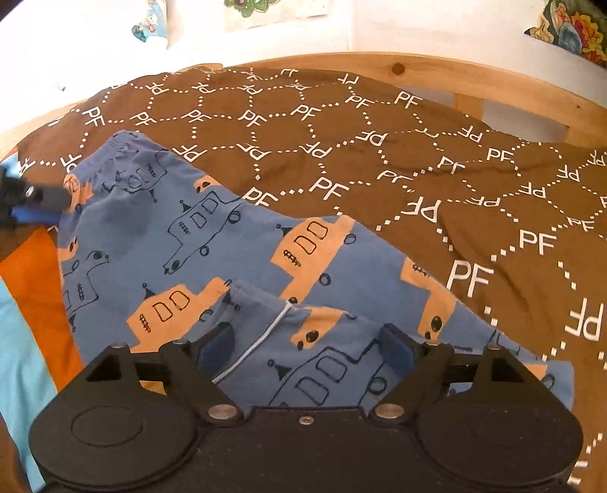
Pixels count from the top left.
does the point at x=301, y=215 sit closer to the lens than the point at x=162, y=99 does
yes
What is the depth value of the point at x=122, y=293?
Its depth is about 16.7 cm.
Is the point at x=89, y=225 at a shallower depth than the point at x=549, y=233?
no
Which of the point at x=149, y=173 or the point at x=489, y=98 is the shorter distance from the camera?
Should be the point at x=149, y=173.
